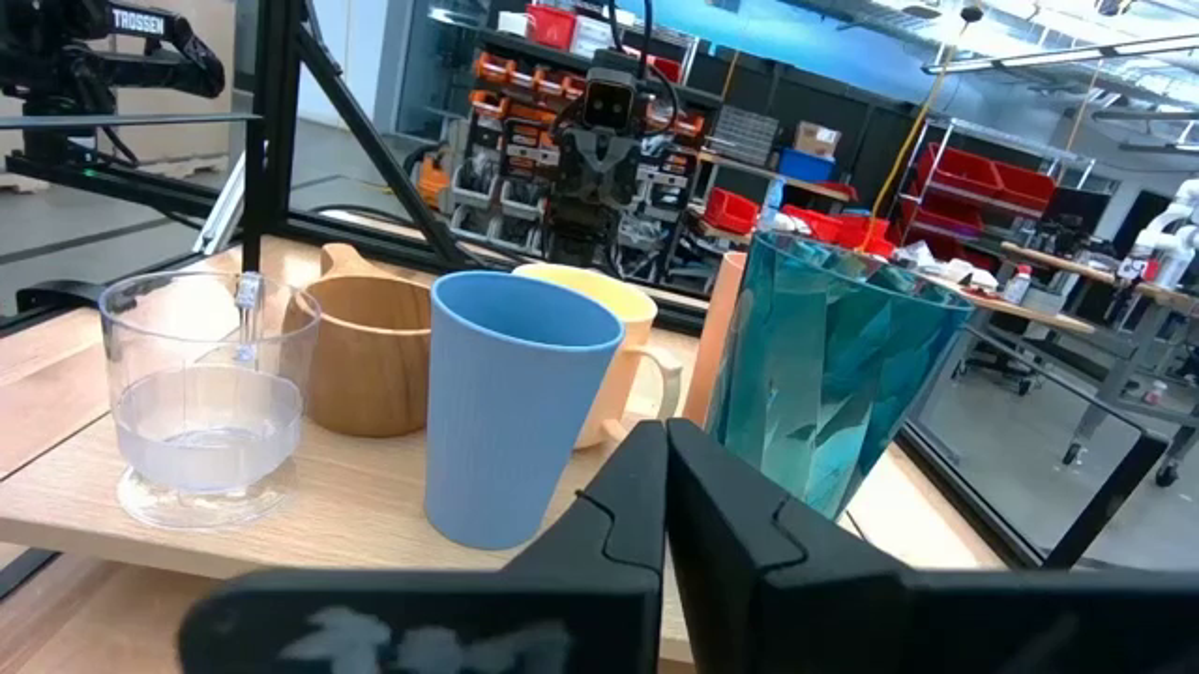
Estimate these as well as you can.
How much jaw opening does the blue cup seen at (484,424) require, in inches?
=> roughly 2.5 inches
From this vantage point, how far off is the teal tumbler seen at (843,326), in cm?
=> The teal tumbler seen at (843,326) sits about 21.7 centimetres away.
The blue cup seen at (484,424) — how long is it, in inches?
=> Looks like 4.8 inches.
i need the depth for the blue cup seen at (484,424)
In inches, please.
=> Estimated at 9.3 inches.
